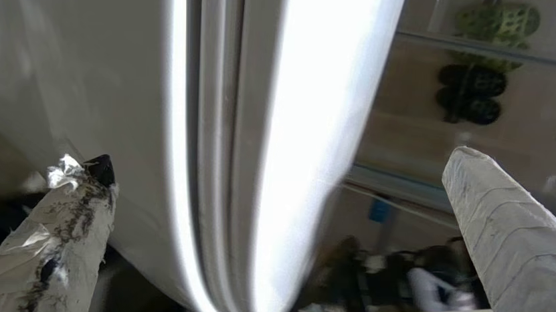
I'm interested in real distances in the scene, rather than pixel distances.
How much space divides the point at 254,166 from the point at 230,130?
0.020 meters

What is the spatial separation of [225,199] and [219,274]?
0.058 metres

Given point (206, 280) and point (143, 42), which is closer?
point (143, 42)

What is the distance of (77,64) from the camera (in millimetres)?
201

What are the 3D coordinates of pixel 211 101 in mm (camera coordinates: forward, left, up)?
(175, 27, 22)

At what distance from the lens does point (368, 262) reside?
724mm

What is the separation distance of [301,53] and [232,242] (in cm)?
9.7

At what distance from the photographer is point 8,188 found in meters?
0.528

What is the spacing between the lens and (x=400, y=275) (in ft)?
2.348

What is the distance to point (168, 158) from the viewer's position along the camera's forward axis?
18.7 centimetres

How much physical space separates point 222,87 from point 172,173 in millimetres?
47

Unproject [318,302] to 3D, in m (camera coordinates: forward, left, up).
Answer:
(0.592, -0.055, -0.204)

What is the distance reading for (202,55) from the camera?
0.551 ft

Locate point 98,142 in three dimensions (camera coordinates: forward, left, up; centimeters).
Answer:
(22.3, 9.5, 0.7)

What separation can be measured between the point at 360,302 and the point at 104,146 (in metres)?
0.567

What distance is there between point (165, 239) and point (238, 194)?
0.179 feet

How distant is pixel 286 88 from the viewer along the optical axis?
0.180m

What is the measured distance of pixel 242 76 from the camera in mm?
170

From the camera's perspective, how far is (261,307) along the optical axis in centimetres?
27.1
